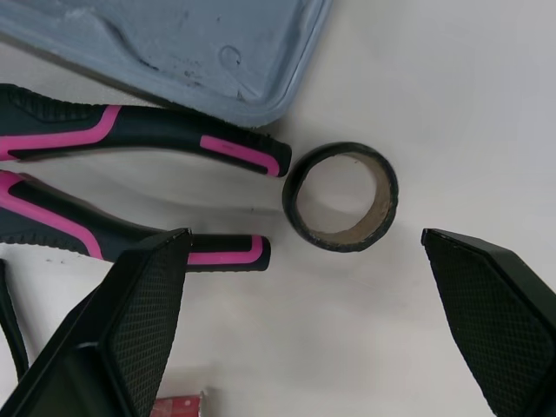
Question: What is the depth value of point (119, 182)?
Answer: ~119mm

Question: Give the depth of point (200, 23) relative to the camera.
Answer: ~110mm

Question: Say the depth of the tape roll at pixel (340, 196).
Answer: ~135mm

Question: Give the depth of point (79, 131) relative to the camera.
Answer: ~103mm

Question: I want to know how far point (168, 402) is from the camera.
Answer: ~136mm

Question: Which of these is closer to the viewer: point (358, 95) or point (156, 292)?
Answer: point (156, 292)

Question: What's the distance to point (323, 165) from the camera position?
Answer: ~130mm

